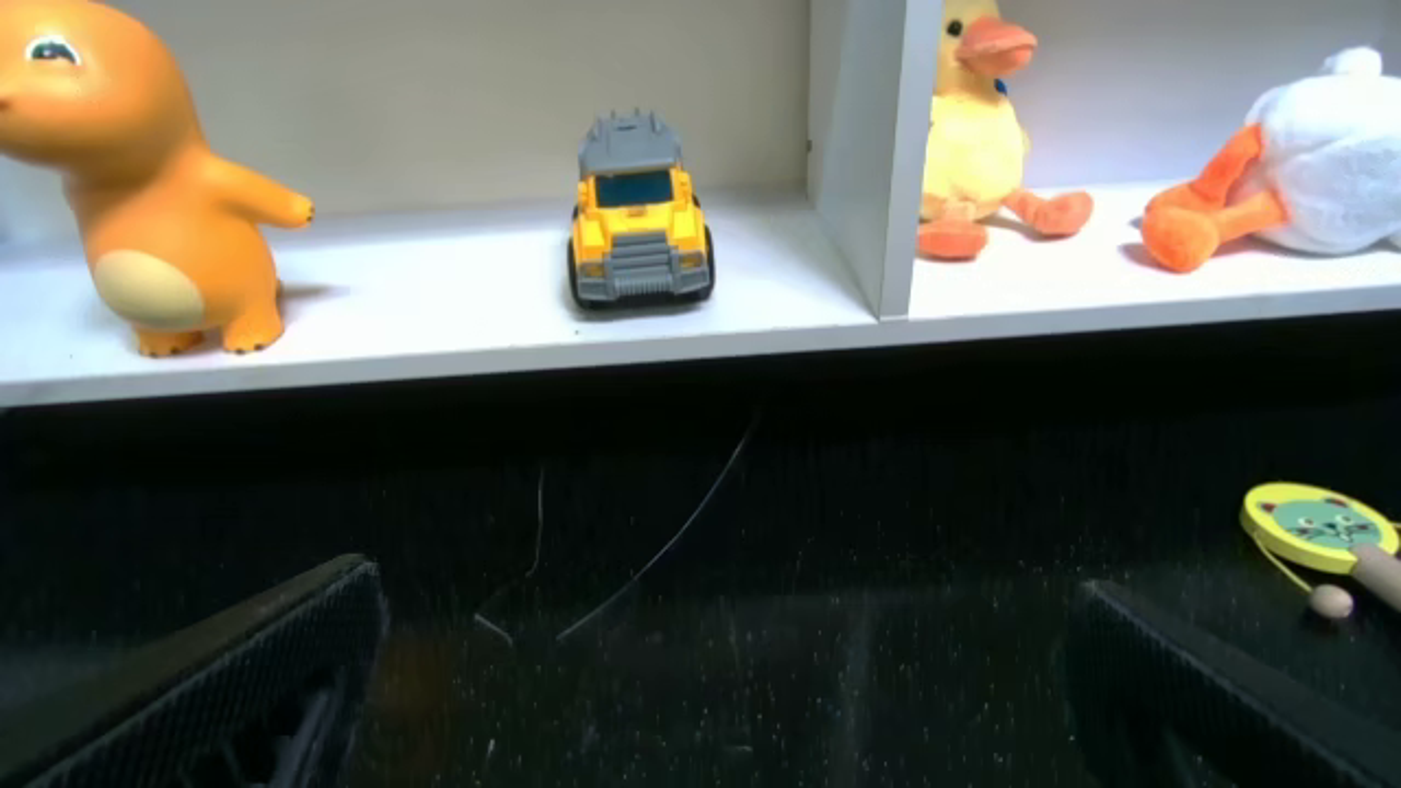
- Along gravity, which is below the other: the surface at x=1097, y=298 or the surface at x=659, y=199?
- It's the surface at x=1097, y=298.
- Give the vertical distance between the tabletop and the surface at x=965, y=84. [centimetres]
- Its height is 17.0 cm.
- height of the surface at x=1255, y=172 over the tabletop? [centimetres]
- It's 13.1 cm up.
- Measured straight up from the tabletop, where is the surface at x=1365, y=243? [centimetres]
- It's 10.6 cm up.
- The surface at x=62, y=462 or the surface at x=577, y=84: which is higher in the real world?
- It's the surface at x=577, y=84.
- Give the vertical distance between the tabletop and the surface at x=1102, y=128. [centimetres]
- Its height is 13.0 cm.
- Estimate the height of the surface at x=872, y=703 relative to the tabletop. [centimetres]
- Its height is 0.0 cm.
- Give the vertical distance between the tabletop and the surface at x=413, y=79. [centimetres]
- It's 17.7 cm up.
